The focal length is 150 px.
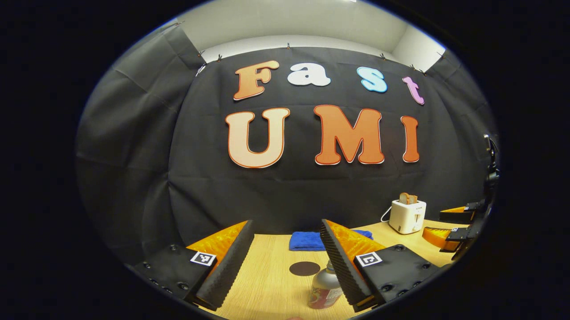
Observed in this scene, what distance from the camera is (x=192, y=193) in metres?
0.517

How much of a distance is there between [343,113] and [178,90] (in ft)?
2.816

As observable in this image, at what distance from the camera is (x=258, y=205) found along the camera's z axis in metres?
0.527

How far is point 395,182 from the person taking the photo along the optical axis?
520 millimetres

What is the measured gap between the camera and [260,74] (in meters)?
0.592

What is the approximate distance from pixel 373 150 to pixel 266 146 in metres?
0.441

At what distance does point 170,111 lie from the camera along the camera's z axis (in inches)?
19.75

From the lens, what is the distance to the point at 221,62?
622 mm

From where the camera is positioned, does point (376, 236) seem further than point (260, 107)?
No

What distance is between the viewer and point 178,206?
19.36 inches

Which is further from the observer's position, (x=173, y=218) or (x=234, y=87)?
(x=234, y=87)

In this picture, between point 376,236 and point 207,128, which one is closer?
point 376,236

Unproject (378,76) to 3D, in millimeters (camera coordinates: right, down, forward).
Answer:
(523, -548, 522)

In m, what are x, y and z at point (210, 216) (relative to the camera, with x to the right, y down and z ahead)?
(-0.326, 0.269, 0.526)

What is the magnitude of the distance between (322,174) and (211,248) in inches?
18.93

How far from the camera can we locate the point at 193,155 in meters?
0.541

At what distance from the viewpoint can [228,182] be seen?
531 millimetres

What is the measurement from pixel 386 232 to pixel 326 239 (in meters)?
0.550

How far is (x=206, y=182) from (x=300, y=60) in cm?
84.2

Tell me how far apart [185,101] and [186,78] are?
21.4cm

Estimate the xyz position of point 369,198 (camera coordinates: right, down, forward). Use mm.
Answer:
(369, 177, 521)
